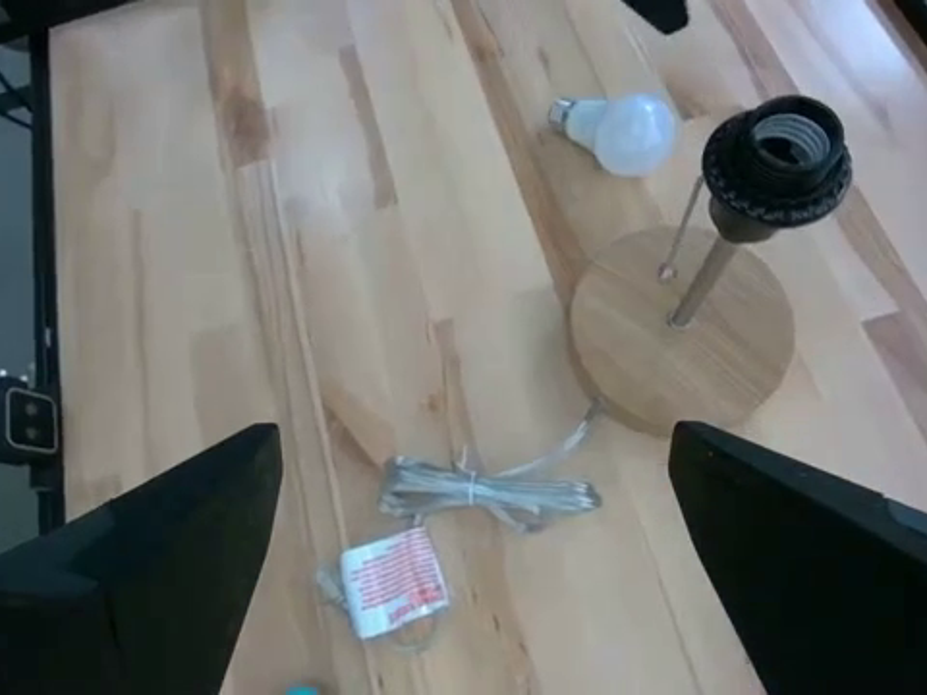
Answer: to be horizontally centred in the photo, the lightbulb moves left.
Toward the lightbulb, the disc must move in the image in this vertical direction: up.
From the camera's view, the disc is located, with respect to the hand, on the right.
